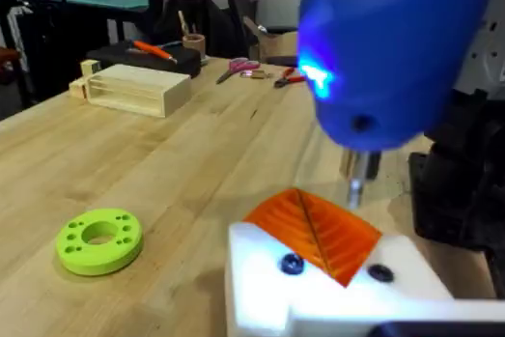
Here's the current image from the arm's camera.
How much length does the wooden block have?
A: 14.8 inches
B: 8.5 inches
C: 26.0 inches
B

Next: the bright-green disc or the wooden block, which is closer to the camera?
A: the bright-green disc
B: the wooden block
A

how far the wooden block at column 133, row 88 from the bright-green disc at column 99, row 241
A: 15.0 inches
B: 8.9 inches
A

